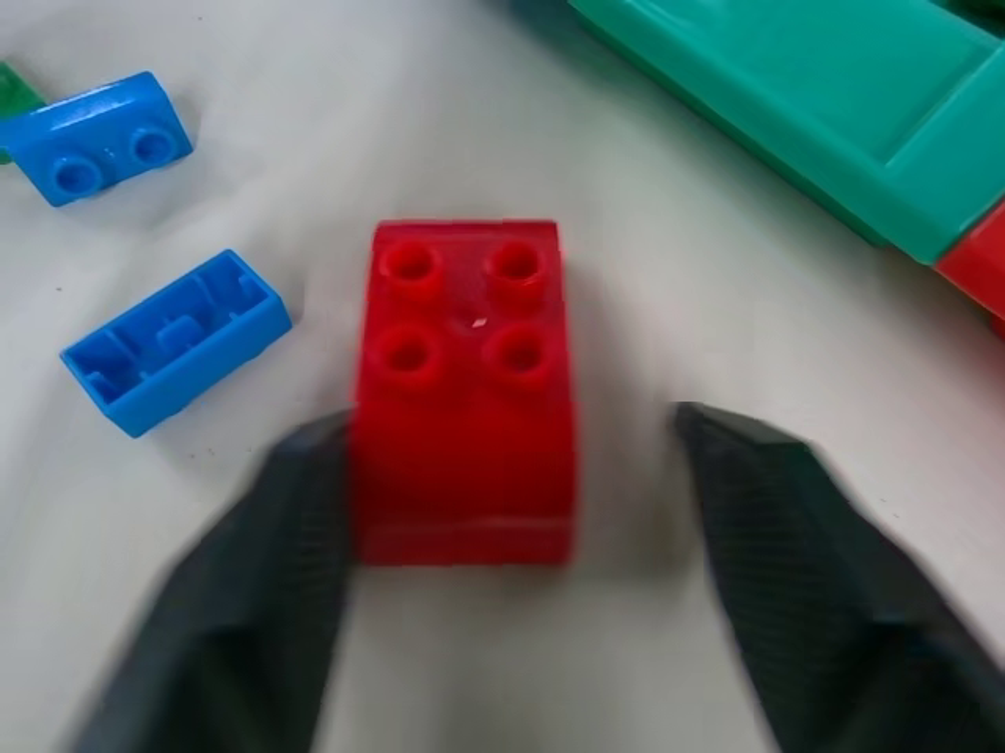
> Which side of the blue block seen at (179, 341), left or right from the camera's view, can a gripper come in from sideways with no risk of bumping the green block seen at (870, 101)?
left
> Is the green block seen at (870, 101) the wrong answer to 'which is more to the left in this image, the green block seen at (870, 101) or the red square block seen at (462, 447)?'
yes
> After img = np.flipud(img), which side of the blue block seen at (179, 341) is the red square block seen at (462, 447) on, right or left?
right
